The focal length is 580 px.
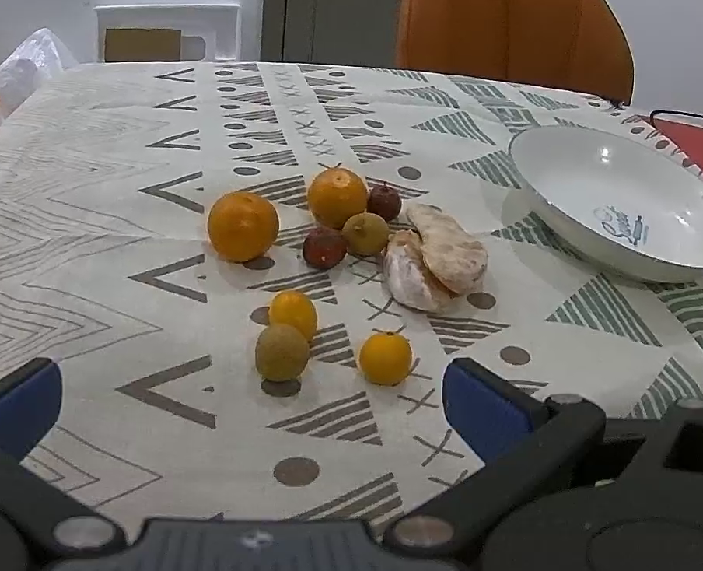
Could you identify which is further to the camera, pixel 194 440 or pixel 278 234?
pixel 278 234

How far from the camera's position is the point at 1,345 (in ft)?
0.805

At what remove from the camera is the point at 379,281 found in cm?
33.6

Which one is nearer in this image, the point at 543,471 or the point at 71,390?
the point at 543,471

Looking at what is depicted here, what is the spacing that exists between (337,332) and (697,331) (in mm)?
243

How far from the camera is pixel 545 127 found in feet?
1.515

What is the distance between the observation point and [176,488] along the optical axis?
0.209 metres

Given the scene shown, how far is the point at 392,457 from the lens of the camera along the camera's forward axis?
0.240m

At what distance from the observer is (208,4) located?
5.228 ft

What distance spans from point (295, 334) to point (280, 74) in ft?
1.345

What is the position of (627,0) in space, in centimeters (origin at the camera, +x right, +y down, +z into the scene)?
(75.7, -70.9, 126.4)

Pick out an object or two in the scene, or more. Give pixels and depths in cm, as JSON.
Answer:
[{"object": "peeled citrus", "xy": [431, 263], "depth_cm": 31.3}, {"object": "patterned tablecloth", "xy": [75, 218], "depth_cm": 33.2}, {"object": "brownish-green fruit", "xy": [281, 352], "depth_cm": 25.7}]

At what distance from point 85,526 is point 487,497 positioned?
0.165 ft

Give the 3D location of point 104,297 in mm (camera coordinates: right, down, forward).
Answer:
(-129, 8, 285)

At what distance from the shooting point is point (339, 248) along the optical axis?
33.4 centimetres

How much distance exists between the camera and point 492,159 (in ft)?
1.560

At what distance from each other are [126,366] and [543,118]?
1.660 ft

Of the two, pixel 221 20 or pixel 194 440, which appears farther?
pixel 221 20
